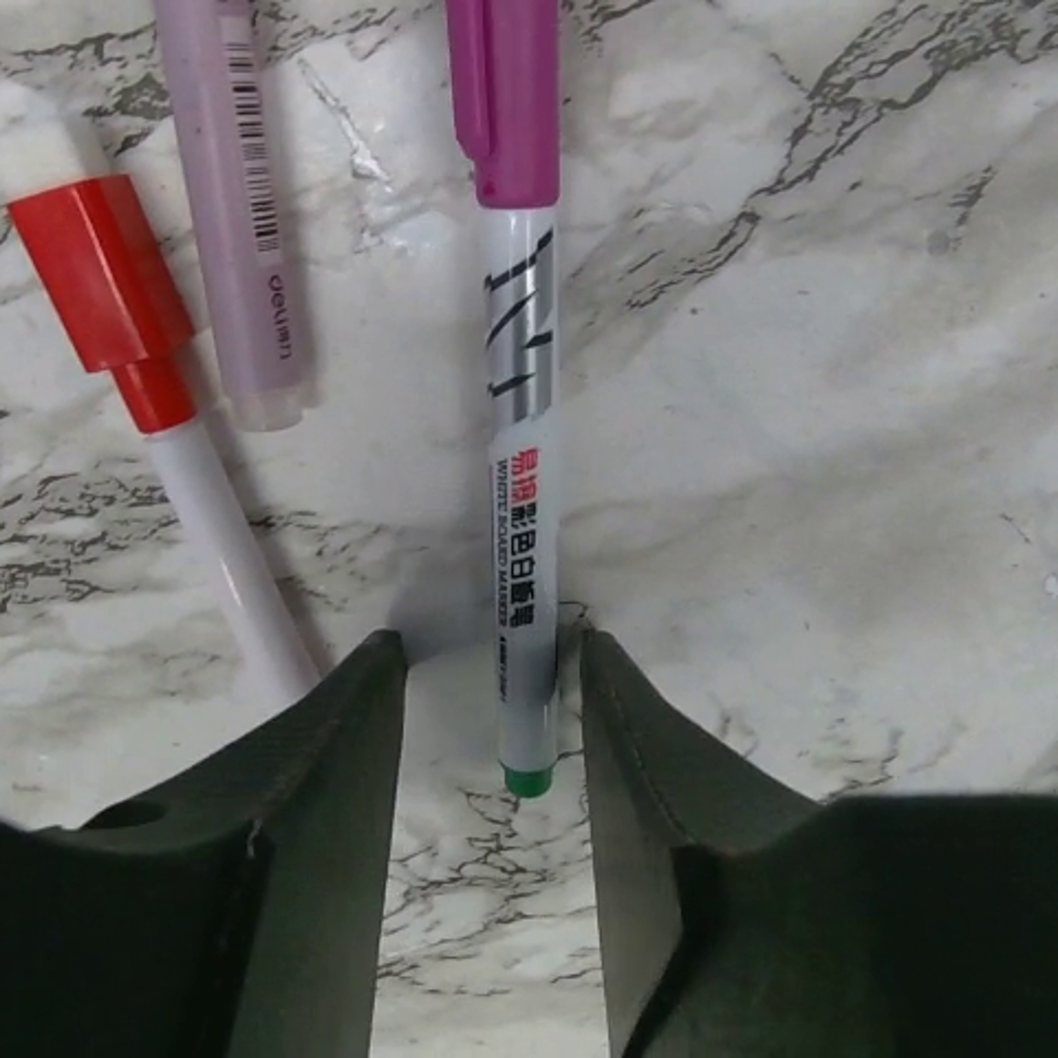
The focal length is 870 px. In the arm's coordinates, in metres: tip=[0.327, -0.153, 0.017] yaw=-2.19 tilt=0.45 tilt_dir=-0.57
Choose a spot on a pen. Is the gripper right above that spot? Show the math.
Pen: at (206, 34)
Where the gripper would land: (494, 649)
Error right in the image: about -0.032 m
Error up in the image: about 0.091 m
Image right, in the arm's axes = (cos(yaw), sin(yaw)) = (cos(-2.19), sin(-2.19)) = (-0.580, -0.814)
Image up, in the arm's axes = (-sin(yaw), cos(yaw)) = (0.814, -0.580)
Move = error right * image right + error up * image up = -0.032 * (-0.580, -0.814) + 0.091 * (0.814, -0.580) = (0.093, -0.027) m
New position = tip + move = (0.327, -0.153) + (0.093, -0.027) = (0.420, -0.180) m
Length of the move = sqrt(0.093^2 + (-0.027)^2) = 0.097 m
Lined up (within 0.02 m)? 0.097 >= 0.02, so no
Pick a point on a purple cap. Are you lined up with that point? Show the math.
Purple cap: at (505, 54)
Where the gripper would land: (494, 649)
Error right in the image: about 0.003 m
Error up in the image: about 0.088 m
Image right, in the arm's axes = (cos(yaw), sin(yaw)) = (cos(-2.19), sin(-2.19)) = (-0.580, -0.814)
Image up, in the arm's axes = (-sin(yaw), cos(yaw)) = (0.814, -0.580)
Move = error right * image right + error up * image up = 0.003 * (-0.580, -0.814) + 0.088 * (0.814, -0.580) = (0.070, -0.053) m
New position = tip + move = (0.327, -0.153) + (0.070, -0.053) = (0.397, -0.206) m
Length of the move = sqrt(0.070^2 + (-0.053)^2) = 0.088 m
Lined up (within 0.02 m)? 0.088 >= 0.02, so no
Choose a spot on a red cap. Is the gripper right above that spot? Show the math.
Red cap: at (89, 236)
Where the gripper would land: (494, 649)
Error right in the image: about -0.051 m
Error up in the image: about 0.068 m
Image right, in the arm's axes = (cos(yaw), sin(yaw)) = (cos(-2.19), sin(-2.19)) = (-0.580, -0.814)
Image up, in the arm's axes = (-sin(yaw), cos(yaw)) = (0.814, -0.580)
Move = error right * image right + error up * image up = -0.051 * (-0.580, -0.814) + 0.068 * (0.814, -0.580) = (0.085, 0.002) m
New position = tip + move = (0.327, -0.153) + (0.085, 0.002) = (0.412, -0.151) m
Length of the move = sqrt(0.085^2 + 0.002^2) = 0.085 m
Lined up (within 0.02 m)? 0.085 >= 0.02, so no
